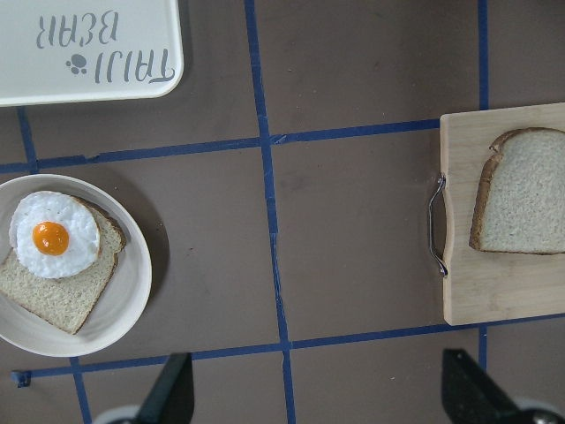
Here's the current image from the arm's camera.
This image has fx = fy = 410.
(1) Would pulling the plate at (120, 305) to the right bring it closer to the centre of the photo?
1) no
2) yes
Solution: 2)
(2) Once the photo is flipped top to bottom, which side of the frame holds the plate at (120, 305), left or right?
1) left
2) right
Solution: 1)
